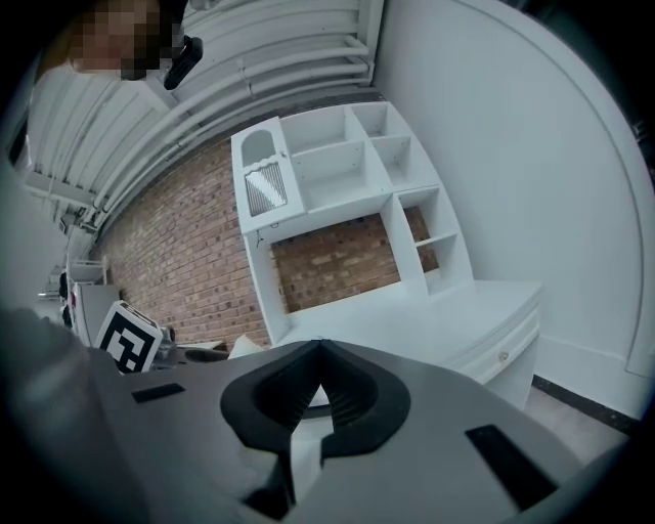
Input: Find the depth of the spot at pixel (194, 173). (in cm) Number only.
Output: 98
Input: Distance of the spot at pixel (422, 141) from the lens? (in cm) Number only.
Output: 86
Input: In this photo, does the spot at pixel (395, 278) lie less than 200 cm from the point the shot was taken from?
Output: yes
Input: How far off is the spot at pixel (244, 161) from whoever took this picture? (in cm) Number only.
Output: 65
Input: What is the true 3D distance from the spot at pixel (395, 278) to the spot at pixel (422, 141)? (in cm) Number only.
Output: 103
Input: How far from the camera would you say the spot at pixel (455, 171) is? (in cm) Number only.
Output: 70
